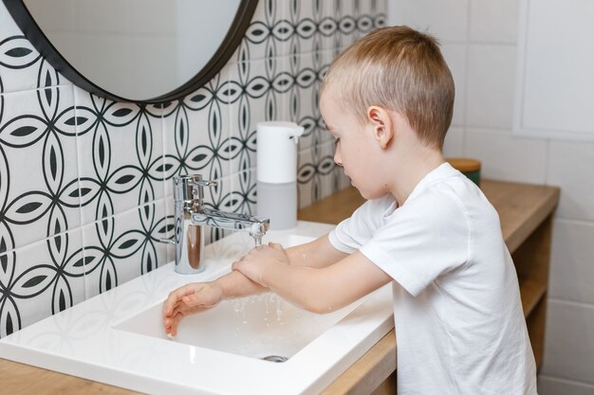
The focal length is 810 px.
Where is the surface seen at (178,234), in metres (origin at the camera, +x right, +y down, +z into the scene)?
(-0.20, 0.06, 1.38)

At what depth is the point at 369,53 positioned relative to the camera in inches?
46.0

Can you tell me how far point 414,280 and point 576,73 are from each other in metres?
1.09

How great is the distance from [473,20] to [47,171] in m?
1.31

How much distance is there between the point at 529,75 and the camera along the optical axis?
204 cm

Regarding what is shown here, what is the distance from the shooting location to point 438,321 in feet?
3.93

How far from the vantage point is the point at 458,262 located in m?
1.15

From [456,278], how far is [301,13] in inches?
32.8

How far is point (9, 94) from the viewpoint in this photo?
1093mm

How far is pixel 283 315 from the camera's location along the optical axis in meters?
1.45

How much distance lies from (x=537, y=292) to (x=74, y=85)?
133cm

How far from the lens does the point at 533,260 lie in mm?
2127

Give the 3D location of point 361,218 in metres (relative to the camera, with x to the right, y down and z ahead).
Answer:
(0.11, 0.04, 1.37)

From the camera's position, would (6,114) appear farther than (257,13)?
No

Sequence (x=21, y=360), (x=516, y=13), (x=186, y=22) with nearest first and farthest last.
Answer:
(x=21, y=360) < (x=186, y=22) < (x=516, y=13)

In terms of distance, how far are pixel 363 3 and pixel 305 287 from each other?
110 centimetres

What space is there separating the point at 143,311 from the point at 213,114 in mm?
462

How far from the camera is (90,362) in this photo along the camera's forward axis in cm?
103

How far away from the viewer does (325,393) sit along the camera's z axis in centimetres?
100

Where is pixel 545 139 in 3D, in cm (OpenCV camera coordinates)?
(63, -15, 206)

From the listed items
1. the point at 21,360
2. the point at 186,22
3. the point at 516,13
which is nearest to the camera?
the point at 21,360

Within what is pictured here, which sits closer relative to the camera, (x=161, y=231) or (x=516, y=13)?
(x=161, y=231)

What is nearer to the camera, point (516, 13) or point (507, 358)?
point (507, 358)
